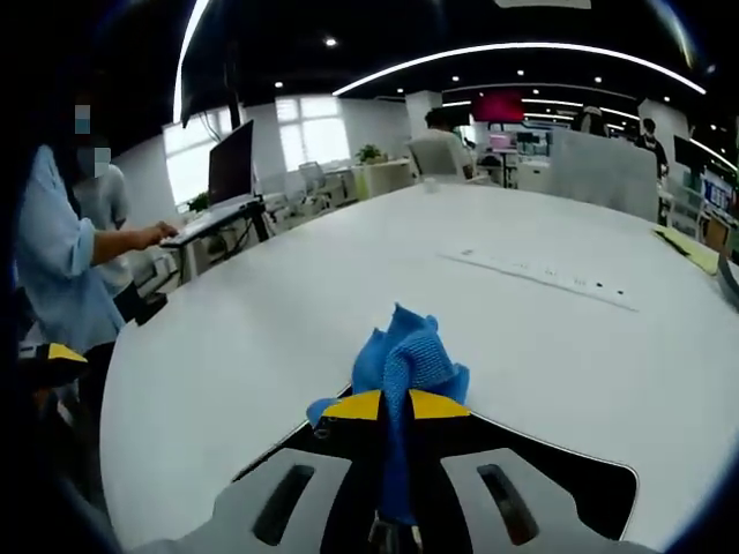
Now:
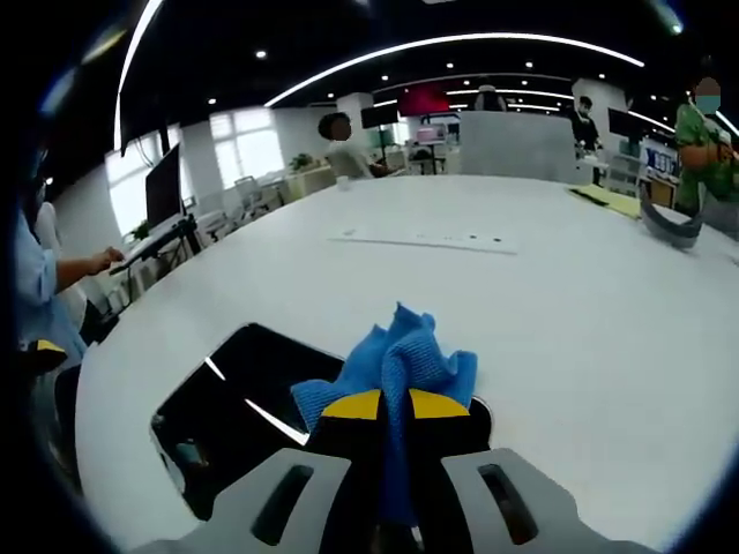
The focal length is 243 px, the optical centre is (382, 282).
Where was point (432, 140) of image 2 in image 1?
[505, 148]
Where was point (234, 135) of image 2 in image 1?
[300, 120]
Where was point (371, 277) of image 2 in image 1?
[514, 320]
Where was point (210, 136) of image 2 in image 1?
[275, 119]
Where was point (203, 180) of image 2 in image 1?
[266, 160]
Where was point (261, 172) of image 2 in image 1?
[326, 159]
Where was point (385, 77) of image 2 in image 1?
[455, 78]
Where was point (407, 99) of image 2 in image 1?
[481, 104]
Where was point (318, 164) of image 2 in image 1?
[385, 158]
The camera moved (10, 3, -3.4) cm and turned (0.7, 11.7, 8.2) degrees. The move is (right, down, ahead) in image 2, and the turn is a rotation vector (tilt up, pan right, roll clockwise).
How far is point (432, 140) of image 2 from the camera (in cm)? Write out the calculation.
Same point in image 1: (505, 148)
Lens distortion: too large to triangulate
Estimated depth ≈ 249.2 cm
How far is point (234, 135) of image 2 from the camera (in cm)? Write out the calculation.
Same point in image 1: (300, 120)
Lens distortion: too large to triangulate
Estimated depth ≈ 361.6 cm
